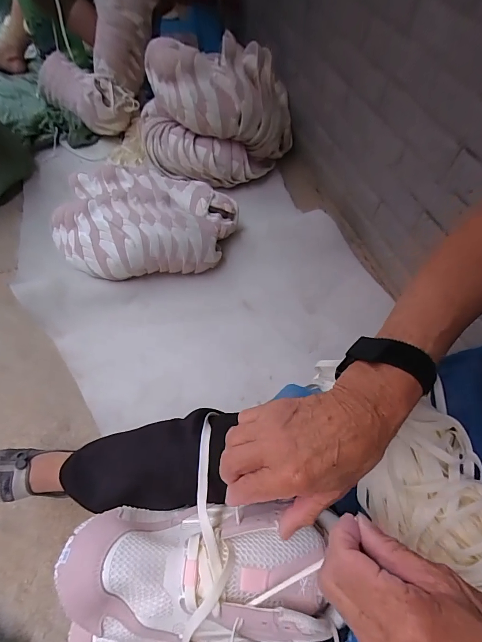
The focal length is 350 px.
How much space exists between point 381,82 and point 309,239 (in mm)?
360

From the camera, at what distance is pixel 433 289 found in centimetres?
27.7

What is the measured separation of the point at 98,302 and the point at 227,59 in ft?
2.348

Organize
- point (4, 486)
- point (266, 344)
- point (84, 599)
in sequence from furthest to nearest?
point (266, 344) > point (4, 486) > point (84, 599)

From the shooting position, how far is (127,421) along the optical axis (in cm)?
72.7

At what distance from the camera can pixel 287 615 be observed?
216mm

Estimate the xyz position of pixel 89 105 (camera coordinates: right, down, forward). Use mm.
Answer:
(-471, -656, 1180)

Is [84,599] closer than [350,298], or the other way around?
[84,599]

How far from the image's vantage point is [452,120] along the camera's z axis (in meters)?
0.672

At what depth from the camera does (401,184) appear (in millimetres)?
799

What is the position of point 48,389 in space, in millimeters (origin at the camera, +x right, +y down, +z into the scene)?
(-419, 153, 740)

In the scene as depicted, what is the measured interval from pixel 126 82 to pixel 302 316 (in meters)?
1.014

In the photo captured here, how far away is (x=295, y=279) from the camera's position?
93.6cm

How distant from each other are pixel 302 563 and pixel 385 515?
0.090m

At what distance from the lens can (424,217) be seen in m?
0.793

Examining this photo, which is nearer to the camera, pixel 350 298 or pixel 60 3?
pixel 350 298

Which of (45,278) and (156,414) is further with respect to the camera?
(45,278)

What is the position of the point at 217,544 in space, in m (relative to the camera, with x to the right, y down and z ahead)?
(-0.018, 0.169, 0.241)

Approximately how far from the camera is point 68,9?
129.0 centimetres

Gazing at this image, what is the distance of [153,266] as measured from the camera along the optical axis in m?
0.850

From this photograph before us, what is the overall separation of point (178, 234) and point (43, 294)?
0.371 meters

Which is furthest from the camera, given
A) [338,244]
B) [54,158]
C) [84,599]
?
[54,158]

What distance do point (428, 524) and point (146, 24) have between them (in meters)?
1.498
